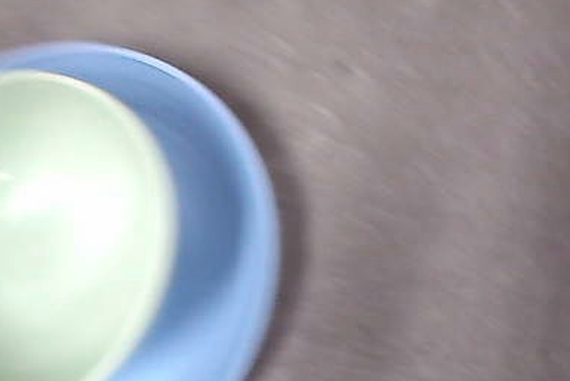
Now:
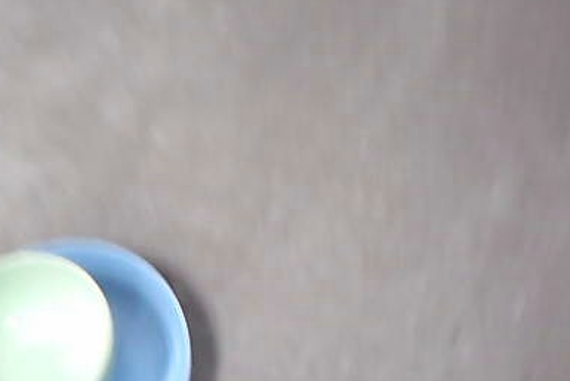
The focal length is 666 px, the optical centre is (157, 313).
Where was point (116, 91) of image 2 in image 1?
out of view
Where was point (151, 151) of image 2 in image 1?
out of view
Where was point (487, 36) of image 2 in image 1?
out of view
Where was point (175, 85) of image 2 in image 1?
out of view
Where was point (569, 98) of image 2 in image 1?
out of view
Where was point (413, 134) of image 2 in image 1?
out of view
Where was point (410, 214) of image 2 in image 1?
out of view
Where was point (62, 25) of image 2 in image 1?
out of view
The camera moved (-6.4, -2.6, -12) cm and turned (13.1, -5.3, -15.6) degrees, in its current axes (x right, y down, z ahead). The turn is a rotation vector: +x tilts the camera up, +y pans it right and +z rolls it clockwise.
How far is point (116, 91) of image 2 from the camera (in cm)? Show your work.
Same point in image 1: out of view, so can't triangulate
Estimated depth ~ 59.9 cm
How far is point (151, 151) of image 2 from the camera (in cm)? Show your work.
Same point in image 1: out of view, so can't triangulate
Estimated depth ~ 55.2 cm
